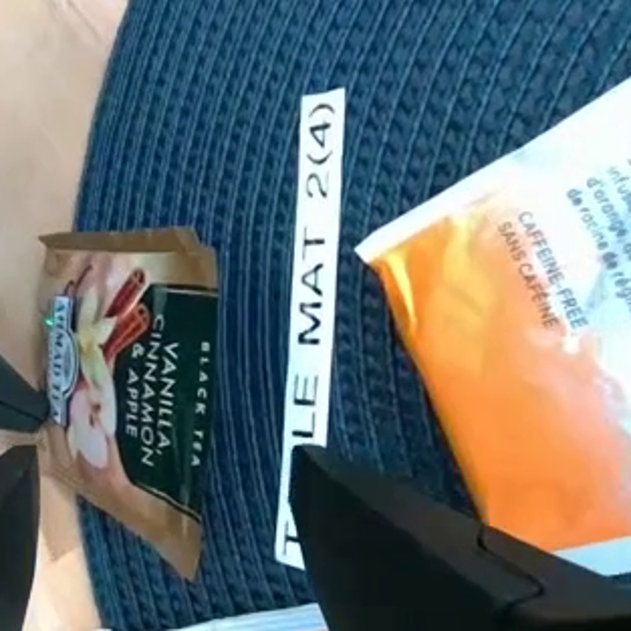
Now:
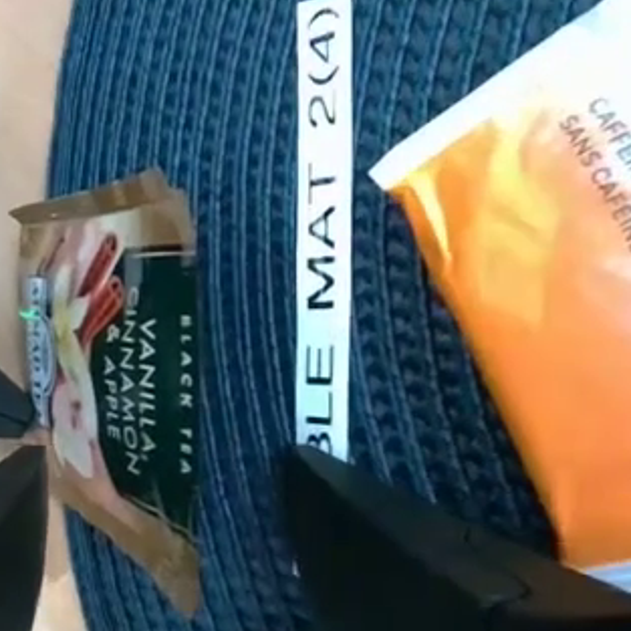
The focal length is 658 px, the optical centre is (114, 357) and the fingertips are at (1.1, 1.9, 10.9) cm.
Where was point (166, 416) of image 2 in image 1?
[182, 420]
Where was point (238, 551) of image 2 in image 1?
[231, 538]
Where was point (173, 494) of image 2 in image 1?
[183, 482]
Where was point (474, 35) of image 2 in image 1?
[437, 141]
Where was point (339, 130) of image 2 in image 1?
[330, 202]
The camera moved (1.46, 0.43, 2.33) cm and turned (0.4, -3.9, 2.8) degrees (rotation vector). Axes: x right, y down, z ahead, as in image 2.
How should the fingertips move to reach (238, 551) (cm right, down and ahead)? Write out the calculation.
Same point in image 1: (231, 538)
Lens distortion: small
Corrected for the turn = (231, 538) rotated by (-0.4, 3.9, -2.8) degrees = (287, 539)
Parallax in x = 287 - 238 = 49 px
Pixels from centre = 287 - 114 = 173 px
Depth = (focal length * move right - pixels from centre * move ahead) / parallax = (658 * 1.46 - 173 * 2.33) / 49 = (960.68 - 403.09) / 49 = 557.59 / 49 = 11.4 cm
Right of the camera = (x - centre x) * depth / focal length = (238 - 114) * 11.4 / 658 = 2.1 cm
Down from the camera = (y - centre y) * depth / focal length = (551 - 357) * 11.4 / 658 = 3.4 cm
Offset = (right, down, depth) - fingertips = (2.1, 3.4, 11.4) - (1.1, 1.9, 10.9) = (1.0, 1.5, 0.5) cm
Between the fingers? maybe
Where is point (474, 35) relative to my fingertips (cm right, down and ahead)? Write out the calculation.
Same point in image 1: (437, 141)
Lens distortion: small
Corrected for the turn = (437, 141) rotated by (-0.4, 3.9, -2.8) degrees = (482, 121)
Parallax in y = 121 - 35 = 86 px
Pixels from centre = 121 - 357 = -236 px
Depth = (focal length * move down - pixels from centre * move ahead) / parallax = (658 * 0.43 - (-236) * 2.33) / 86 = (282.94 - (-549.88)) / 86 = 832.82 / 86 = 9.7 cm
Right of the camera = (x - centre x) * depth / focal length = (474 - 114) * 9.7 / 658 = 5.3 cm
Down from the camera = (y - centre y) * depth / focal length = (35 - 357) * 9.7 / 658 = -4.7 cm
Offset = (right, down, depth) - fingertips = (5.3, -4.7, 9.7) - (1.1, 1.9, 10.9) = (4.2, -6.6, -1.2) cm
Between the fingers? no
